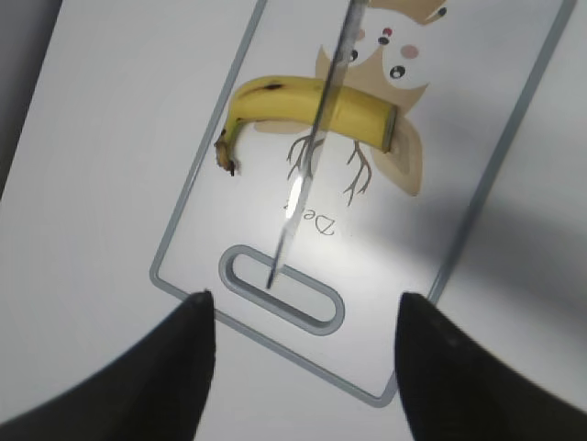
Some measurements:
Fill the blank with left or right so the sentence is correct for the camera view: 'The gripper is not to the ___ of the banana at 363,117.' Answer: Right.
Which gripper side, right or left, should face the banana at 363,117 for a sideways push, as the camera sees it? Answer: Right.
